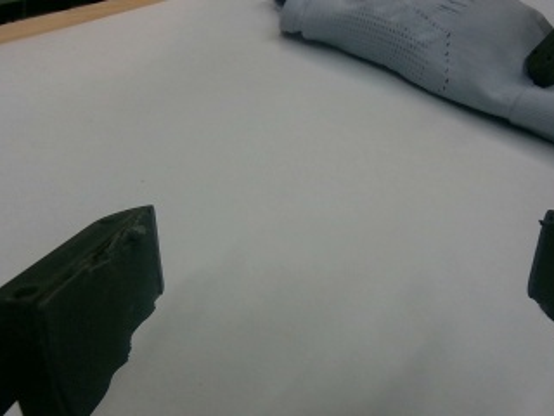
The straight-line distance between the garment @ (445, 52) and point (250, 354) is 24.5 cm.
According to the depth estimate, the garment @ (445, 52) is 26.3 cm from the camera.
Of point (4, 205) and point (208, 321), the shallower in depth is point (208, 321).
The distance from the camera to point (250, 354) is 14.8 cm.
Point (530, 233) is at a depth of 18.6 cm.
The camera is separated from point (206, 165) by 22.5 cm.
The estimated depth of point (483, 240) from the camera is 18.3 cm.
